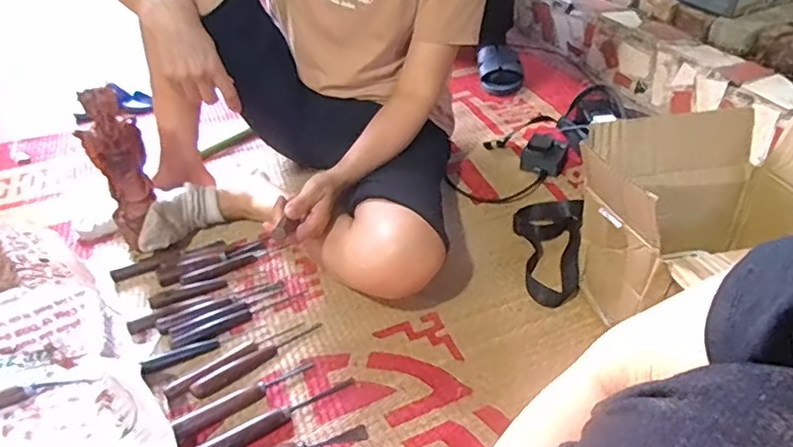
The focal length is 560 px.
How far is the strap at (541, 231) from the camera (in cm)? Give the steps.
Edges: (548, 201), (548, 307)
Actual size ≈ 15.8 cm
Apparent size = 307 − 201 = 106 px
Depth = focal length × actual size / apparent size = 560 × 15.8 / 106 = 83.5 cm
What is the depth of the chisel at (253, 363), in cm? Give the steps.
Edges: (192, 395), (317, 323)
Actual size ≈ 18.5 cm
Apparent size = √((317 − 192)² + (395 − 323)²) = 144 px
Depth = focal length × actual size / apparent size = 560 × 18.5 / 144 = 71.9 cm
